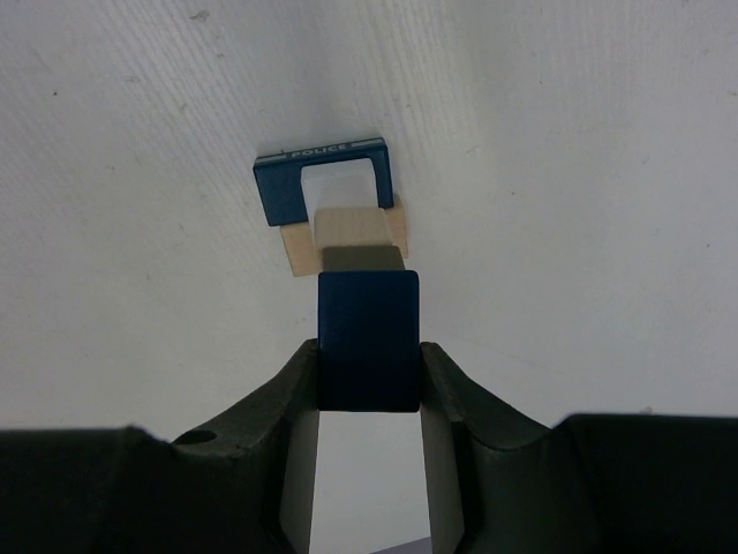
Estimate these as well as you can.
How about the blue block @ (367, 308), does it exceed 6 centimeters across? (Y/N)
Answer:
N
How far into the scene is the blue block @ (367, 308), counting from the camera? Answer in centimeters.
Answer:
13.3
